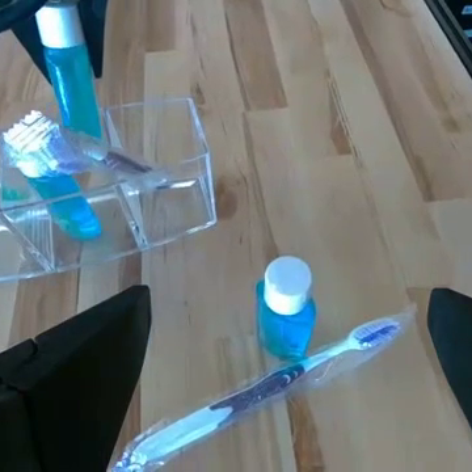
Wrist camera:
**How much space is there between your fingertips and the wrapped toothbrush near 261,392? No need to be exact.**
0.17 meters

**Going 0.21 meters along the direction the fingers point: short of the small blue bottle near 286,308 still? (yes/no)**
no

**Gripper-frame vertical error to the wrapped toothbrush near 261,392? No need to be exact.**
down 0.12 meters

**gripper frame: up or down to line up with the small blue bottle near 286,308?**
down

